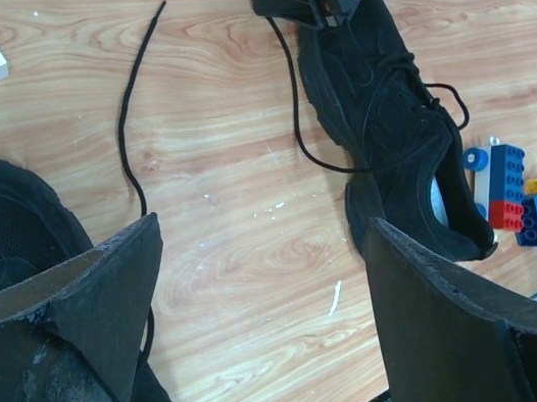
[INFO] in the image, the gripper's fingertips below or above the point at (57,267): Above
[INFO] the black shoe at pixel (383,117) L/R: Right
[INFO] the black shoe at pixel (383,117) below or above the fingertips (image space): Above
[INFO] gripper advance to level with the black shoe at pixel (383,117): 18.8 centimetres
